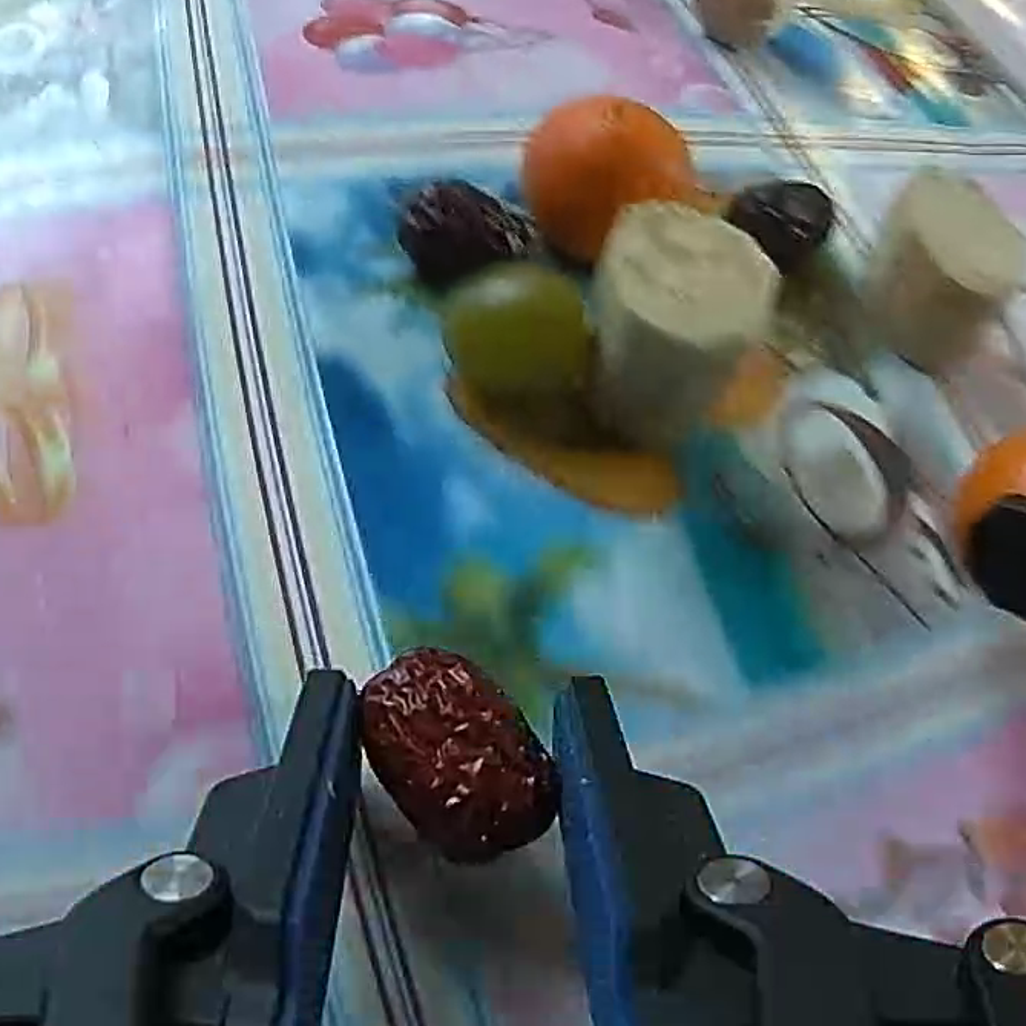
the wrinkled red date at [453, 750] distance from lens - 11.1 centimetres
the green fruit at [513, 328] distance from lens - 16.1 centimetres
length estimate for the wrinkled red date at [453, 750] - 2.8 centimetres
